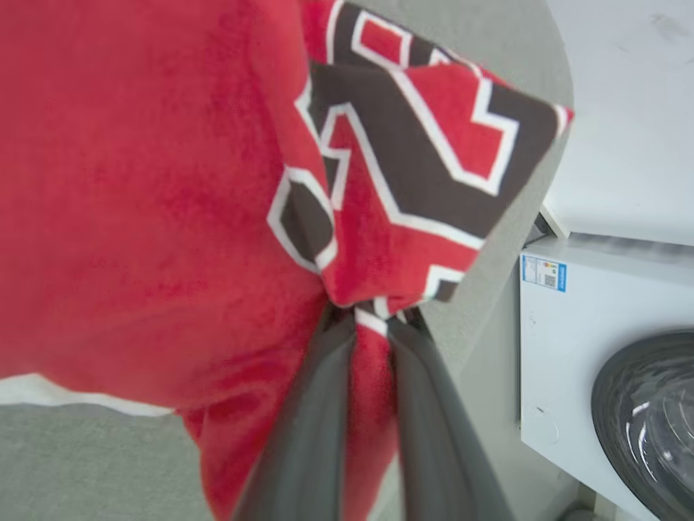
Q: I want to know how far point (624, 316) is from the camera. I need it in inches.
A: About 27.2 inches
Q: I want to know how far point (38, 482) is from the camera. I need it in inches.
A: About 5.6 inches
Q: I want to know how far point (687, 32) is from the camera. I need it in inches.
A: About 14.5 inches
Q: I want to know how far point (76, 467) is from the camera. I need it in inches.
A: About 5.9 inches
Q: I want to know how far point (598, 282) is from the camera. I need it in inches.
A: About 28.4 inches
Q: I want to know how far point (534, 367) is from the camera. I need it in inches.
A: About 33.6 inches
